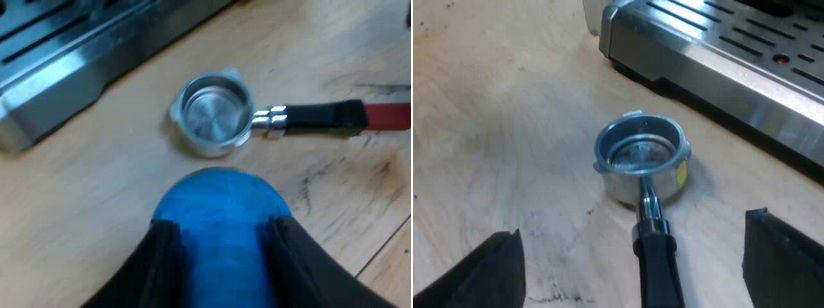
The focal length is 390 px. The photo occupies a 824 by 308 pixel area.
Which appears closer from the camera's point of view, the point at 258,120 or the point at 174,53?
the point at 258,120

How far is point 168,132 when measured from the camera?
32.3 cm

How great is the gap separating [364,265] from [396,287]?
30 mm

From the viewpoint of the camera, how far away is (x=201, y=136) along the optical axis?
1.001 ft

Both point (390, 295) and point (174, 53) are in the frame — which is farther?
point (174, 53)

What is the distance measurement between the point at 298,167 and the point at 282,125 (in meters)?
0.04

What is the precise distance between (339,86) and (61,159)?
254 millimetres

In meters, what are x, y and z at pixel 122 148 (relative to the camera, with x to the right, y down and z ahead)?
(-0.070, -0.012, 0.311)

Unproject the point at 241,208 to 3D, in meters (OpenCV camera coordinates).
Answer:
(0.009, 0.013, 0.116)

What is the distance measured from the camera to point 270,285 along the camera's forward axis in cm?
9.6

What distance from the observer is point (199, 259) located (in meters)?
0.10

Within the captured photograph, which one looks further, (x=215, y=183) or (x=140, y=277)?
(x=215, y=183)

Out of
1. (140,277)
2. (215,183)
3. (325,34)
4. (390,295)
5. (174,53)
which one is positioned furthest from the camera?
(325,34)

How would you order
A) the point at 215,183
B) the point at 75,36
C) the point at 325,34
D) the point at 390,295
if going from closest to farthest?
the point at 215,183
the point at 75,36
the point at 390,295
the point at 325,34

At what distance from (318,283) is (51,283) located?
0.24 metres

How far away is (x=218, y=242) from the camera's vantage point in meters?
0.10

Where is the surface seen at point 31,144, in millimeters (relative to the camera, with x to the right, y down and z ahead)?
(-129, -14, 282)

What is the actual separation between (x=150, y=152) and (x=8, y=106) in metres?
0.11

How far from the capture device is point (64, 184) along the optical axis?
29.4 centimetres

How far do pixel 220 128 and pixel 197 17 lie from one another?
98mm

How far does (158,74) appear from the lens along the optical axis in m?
0.34

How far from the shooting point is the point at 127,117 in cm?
32.0

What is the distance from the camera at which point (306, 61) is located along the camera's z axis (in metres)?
0.37
